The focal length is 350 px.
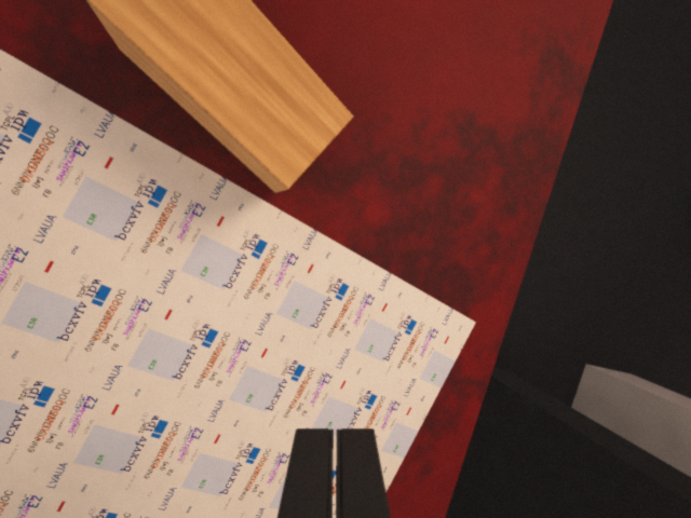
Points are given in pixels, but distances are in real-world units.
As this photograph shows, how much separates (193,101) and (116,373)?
0.131 metres

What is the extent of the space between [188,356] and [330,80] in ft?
0.524

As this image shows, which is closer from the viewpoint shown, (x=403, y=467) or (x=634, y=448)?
(x=403, y=467)

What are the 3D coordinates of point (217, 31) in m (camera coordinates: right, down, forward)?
(-0.046, -0.082, 0.124)

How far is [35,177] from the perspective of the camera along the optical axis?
145mm

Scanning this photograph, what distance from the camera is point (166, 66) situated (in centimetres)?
12.1

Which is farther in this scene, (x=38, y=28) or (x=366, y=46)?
(x=366, y=46)

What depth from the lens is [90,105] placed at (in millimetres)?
148

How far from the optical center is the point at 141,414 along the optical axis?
0.172m

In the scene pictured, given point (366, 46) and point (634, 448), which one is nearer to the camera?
point (366, 46)

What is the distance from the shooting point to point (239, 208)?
17.3 cm

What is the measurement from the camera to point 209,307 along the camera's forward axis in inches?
6.91

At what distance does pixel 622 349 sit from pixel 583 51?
6.138ft

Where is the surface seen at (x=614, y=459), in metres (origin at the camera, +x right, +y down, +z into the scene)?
(0.654, 0.486, 0.838)

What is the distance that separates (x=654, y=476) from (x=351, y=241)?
1.040 metres

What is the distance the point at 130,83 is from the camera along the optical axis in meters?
0.152

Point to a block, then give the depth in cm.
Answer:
(231, 79), 12.8 cm

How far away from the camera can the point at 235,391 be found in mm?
186
